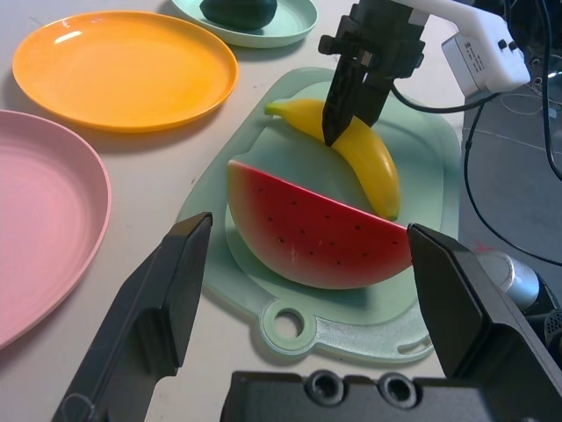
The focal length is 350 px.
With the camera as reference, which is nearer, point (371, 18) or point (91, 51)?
point (371, 18)

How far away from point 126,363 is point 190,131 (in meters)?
0.275

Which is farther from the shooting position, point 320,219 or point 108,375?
point 320,219

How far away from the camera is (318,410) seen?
0.056 m

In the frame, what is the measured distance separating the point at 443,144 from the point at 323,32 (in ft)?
0.797

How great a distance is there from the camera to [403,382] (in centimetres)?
6.0

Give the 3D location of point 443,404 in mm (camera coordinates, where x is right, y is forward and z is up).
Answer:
(27, 58, -32)

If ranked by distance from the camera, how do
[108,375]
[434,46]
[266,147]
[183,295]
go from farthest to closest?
[434,46]
[266,147]
[183,295]
[108,375]

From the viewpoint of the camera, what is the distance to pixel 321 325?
8.67 inches

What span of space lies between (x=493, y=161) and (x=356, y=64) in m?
1.719

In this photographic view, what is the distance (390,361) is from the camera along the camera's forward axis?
8.52 inches

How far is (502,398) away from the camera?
3.05 inches

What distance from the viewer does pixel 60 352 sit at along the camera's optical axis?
7.53 inches

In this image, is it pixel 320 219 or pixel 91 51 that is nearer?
pixel 320 219

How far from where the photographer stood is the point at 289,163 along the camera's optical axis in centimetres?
31.2

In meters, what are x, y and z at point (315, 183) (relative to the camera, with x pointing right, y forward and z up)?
(0.030, 0.302, 0.027)

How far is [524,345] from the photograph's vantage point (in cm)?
7.2

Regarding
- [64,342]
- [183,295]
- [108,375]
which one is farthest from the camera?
[64,342]

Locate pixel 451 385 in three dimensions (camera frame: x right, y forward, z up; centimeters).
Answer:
(3.0, 6.0, -3.0)

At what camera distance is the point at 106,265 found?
0.744 ft

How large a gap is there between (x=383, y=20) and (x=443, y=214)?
0.168 metres

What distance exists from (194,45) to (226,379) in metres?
0.358

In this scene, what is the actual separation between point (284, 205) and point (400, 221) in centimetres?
12.9
